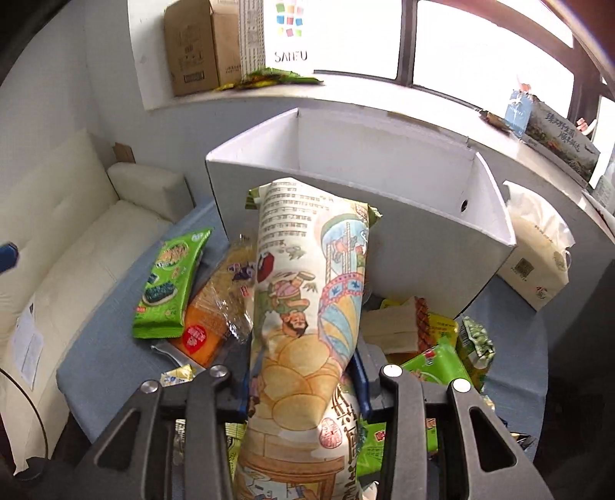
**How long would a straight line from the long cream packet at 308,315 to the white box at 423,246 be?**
13.6 cm

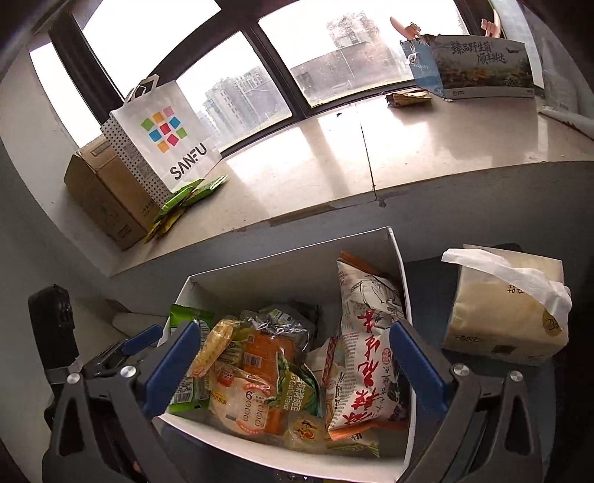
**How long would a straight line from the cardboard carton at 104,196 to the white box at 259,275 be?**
64.0 cm

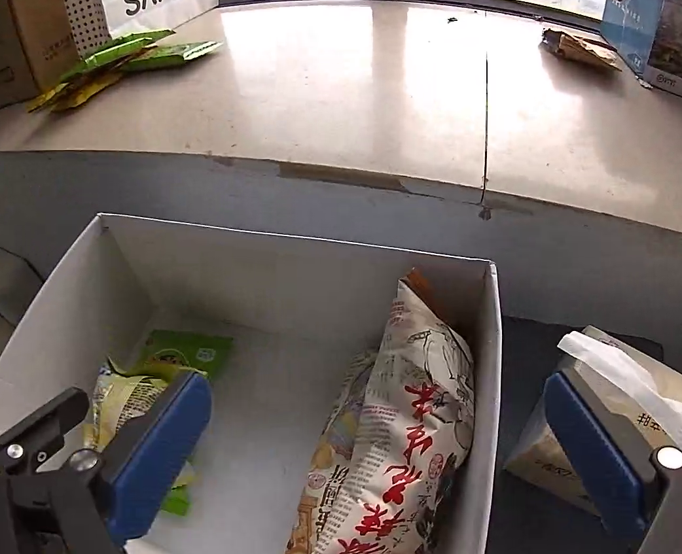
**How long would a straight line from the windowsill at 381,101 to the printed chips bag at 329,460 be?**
28.3 cm

